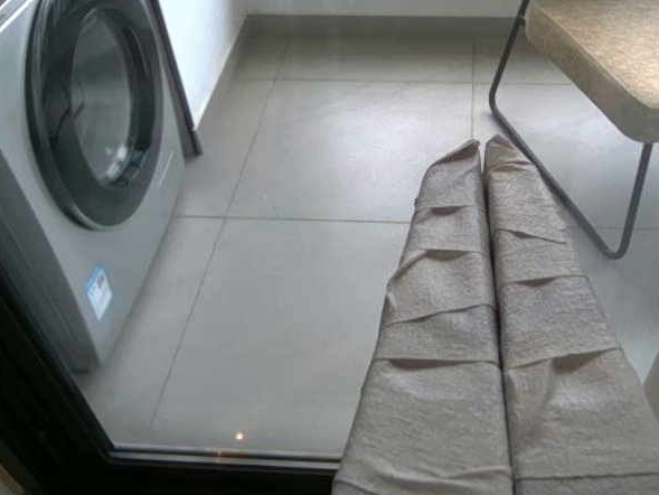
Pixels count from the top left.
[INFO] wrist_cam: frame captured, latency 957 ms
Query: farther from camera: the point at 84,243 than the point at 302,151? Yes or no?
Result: No.
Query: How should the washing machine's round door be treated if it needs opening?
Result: Gently, without forcing it
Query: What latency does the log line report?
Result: 957 ms
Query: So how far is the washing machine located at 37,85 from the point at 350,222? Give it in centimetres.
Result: 75 cm.
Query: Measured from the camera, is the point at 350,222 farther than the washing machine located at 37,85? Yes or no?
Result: Yes.
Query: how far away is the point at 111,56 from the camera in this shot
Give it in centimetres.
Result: 139 cm.
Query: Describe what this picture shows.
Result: Two gripper fingers wrapped in wrinkled grey material point toward a grey tiled floor, with a front-loading washing machine on the left and part of a metal-framed seat on the right.
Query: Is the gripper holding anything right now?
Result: No, nothing
